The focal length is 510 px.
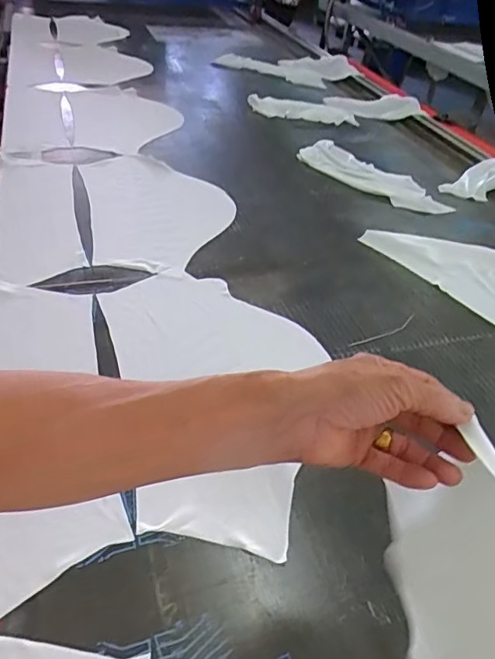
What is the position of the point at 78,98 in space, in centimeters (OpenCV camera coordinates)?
(-48.6, -66.5, 147.1)

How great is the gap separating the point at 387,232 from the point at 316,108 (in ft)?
3.184

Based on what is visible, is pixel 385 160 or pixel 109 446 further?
pixel 385 160

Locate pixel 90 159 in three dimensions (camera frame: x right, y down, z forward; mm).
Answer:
(-370, -401, 1201)

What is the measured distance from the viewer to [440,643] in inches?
15.10

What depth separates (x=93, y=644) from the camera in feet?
1.404

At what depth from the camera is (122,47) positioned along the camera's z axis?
100.80 inches

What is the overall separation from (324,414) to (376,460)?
0.252 ft

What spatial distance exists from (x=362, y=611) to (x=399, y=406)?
0.858ft

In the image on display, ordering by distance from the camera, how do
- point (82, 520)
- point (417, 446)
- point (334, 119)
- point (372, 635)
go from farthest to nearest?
1. point (334, 119)
2. point (82, 520)
3. point (372, 635)
4. point (417, 446)

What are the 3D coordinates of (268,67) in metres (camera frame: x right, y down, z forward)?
(0.097, -1.234, 2.406)

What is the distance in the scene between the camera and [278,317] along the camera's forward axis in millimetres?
801

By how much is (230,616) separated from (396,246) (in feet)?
2.585

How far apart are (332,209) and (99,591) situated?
93.7 cm

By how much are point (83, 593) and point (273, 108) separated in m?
1.638

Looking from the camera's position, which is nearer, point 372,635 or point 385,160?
point 372,635

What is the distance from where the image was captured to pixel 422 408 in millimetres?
327

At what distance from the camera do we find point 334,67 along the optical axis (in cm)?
222.7

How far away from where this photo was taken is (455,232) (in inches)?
44.53

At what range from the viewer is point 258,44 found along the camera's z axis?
8.584ft

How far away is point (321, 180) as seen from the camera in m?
1.297

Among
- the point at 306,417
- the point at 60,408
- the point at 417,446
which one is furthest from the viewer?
the point at 417,446

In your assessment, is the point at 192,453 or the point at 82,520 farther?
the point at 82,520
